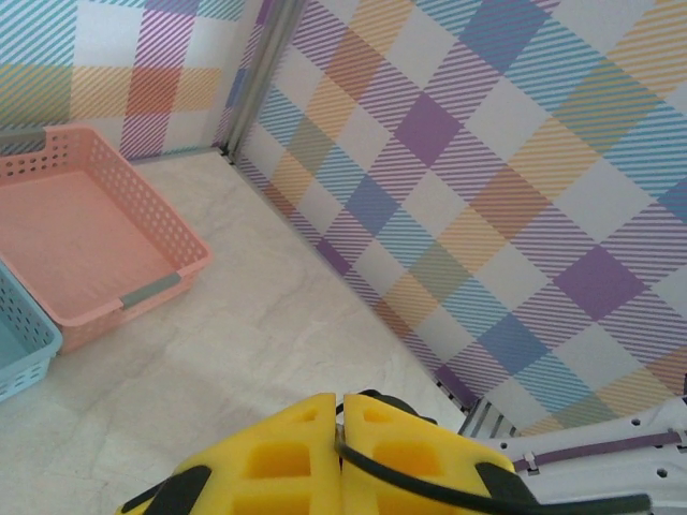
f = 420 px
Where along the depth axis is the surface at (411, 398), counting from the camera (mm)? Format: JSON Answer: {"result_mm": 696}
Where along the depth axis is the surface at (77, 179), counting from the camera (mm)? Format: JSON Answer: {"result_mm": 645}
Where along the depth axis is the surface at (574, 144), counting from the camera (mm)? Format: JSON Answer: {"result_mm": 575}
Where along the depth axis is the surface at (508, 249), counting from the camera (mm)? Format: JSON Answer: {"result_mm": 674}
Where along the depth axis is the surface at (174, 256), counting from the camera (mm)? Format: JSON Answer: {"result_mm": 619}
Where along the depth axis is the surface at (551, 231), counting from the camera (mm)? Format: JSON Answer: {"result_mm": 628}
